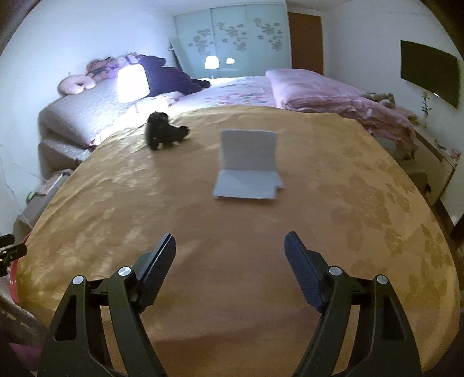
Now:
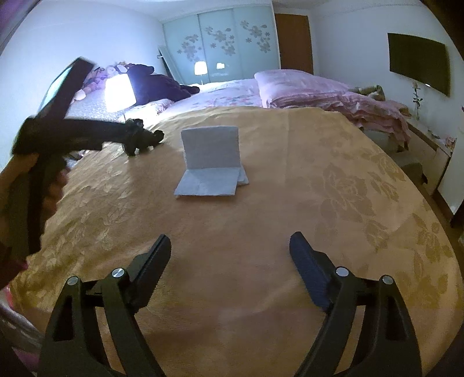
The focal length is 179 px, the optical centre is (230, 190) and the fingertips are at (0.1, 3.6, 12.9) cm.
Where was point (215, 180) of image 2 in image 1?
[253, 183]
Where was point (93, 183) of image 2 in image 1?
[114, 176]
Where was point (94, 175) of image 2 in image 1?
[114, 168]
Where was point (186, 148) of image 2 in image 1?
[224, 149]
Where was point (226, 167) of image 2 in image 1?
[263, 170]
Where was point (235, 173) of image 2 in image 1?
[273, 177]
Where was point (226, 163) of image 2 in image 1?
[263, 166]
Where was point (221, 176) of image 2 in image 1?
[259, 180]
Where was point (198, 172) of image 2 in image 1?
[235, 174]
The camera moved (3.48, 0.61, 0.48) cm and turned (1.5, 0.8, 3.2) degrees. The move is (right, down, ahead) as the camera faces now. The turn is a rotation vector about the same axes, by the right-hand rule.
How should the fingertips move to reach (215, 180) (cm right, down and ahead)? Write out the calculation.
Same point in image 1: (253, 183)
Lens distortion: small
Without the rotation = (253, 183) rotated by (-1.5, -0.8, -3.2) degrees = (250, 186)
Disparity in x = 250 - 215 = 35 px
Pixels from centre = 250 - 230 = 20 px
Depth = (focal length × move right - pixels from centre × move ahead) / disparity = (179 × 3.48 - 20 × 0.48) / 35 = (622.92 - 9.6) / 35 = 613.32 / 35 = 17.5 cm
Right of the camera = (x - centre x) × depth / focal length = (215 - 230) × 17.5 / 179 = -1.5 cm
Down from the camera = (y - centre y) × depth / focal length = (180 - 190) × 17.5 / 179 = -1.0 cm
Offset = (right, down, depth) - fingertips = (-1.5, -1.0, 17.5) - (0.1, 3.6, 12.9) = (-1.6, -4.6, 4.6) cm
Between the fingers? no
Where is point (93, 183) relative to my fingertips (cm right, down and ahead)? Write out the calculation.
Same point in image 1: (114, 176)
Lens distortion: too large to triangulate
Estimated depth ≈ 21.1 cm
Right of the camera ≈ -20.7 cm
Down from the camera ≈ -1.1 cm
Offset = (right, down, depth) - fingertips = (-20.7, -1.1, 21.1) - (0.1, 3.6, 12.9) = (-20.8, -4.7, 8.2) cm
Between the fingers? no
